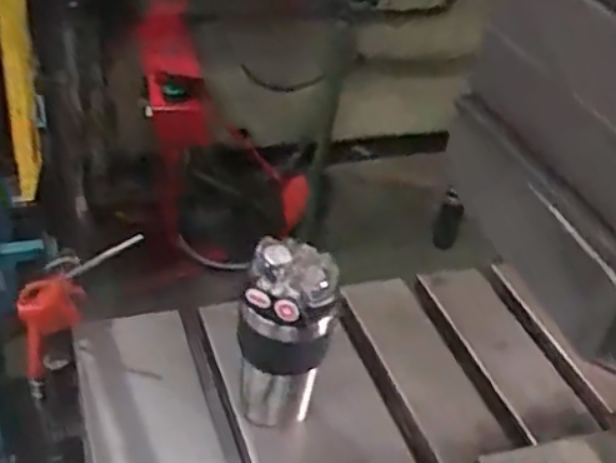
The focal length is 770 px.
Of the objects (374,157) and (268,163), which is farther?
(374,157)

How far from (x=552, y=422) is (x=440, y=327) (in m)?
0.151

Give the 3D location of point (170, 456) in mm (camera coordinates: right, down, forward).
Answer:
(-133, 217, 734)

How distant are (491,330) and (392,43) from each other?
1.183 metres

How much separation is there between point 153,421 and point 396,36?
4.442ft

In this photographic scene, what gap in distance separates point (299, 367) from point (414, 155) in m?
1.740

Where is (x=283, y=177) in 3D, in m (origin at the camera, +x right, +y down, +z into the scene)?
(-0.069, -0.149, 2.099)

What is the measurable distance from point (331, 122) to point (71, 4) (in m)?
0.833

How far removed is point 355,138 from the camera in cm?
222.0

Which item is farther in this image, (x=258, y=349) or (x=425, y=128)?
(x=425, y=128)

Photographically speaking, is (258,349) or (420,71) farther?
(420,71)

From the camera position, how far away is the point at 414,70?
2.018m

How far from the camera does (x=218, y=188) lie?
6.973 feet

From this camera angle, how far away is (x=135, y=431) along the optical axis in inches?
29.26

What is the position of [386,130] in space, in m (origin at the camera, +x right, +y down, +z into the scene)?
(0.225, -0.288, 2.215)

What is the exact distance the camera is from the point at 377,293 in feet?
2.850

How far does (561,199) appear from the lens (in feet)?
0.620

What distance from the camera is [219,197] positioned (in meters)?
2.173

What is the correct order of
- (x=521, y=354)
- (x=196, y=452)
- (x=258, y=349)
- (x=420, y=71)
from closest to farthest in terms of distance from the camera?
(x=258, y=349), (x=196, y=452), (x=521, y=354), (x=420, y=71)

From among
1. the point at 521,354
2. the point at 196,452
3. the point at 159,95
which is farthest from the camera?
the point at 159,95

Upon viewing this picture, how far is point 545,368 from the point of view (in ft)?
2.738

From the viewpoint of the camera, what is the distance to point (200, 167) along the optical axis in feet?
6.769

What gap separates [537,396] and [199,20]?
119.1cm
